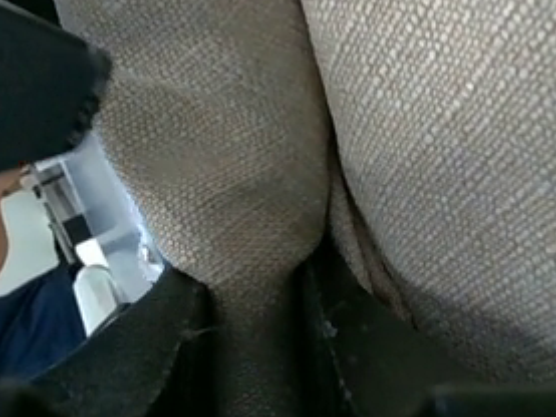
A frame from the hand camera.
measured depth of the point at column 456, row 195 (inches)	4.0
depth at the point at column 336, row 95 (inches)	4.4
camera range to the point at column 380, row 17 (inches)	3.8
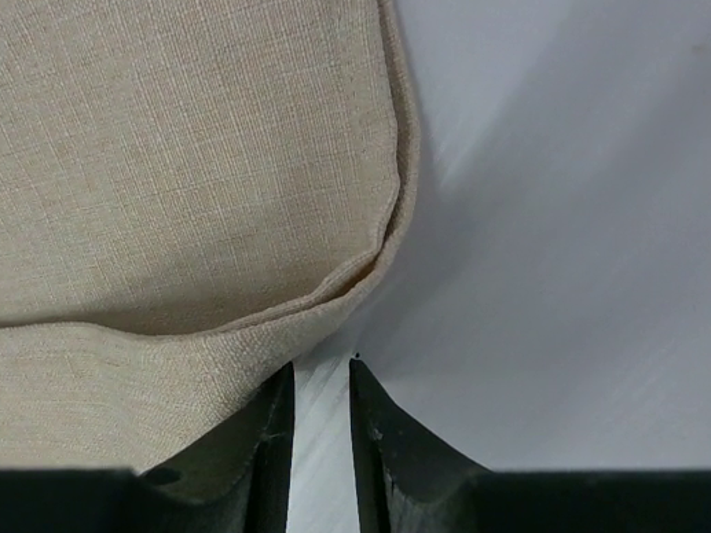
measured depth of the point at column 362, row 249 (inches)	5.2
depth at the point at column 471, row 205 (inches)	5.0
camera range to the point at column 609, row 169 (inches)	4.8
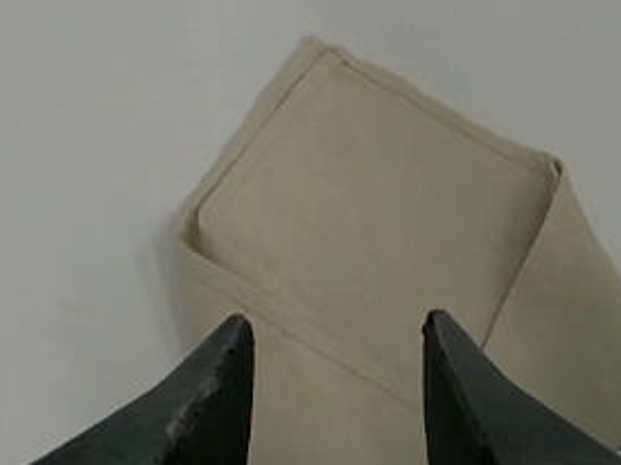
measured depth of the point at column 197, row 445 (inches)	3.7
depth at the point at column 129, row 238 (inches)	17.1
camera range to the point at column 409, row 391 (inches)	16.8
